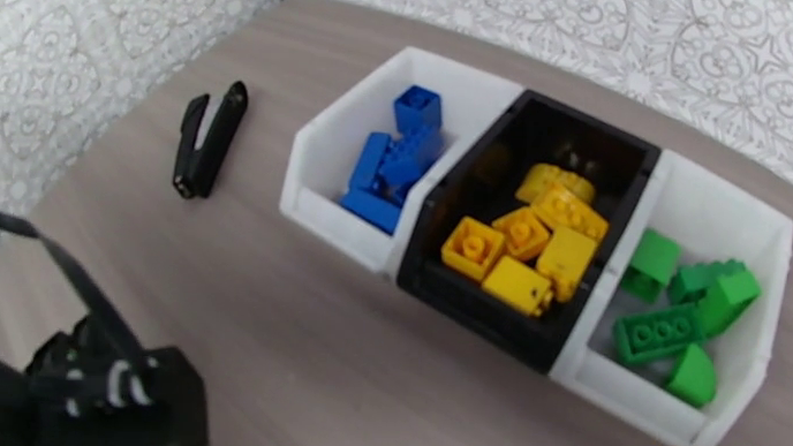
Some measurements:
Which side of the photo, bottom or top, should a crop start from so that the blue brick at x=418, y=106 disappears before the green lego at x=651, y=266? Answer: top
If the yellow brick at x=523, y=288 were knocked straight sideways toward the farther of the photo's left and right edges, which edge would it head for, left or right? Answer: left
Suppose the image is cut down the middle and the two halves trade places. Would the green lego at x=651, y=266 then sit in the right-hand half? Answer: no
If this photo were rotated 180 degrees, would the blue brick at x=418, y=106 end up to the right or left of the green lego at x=651, y=266? Answer: right
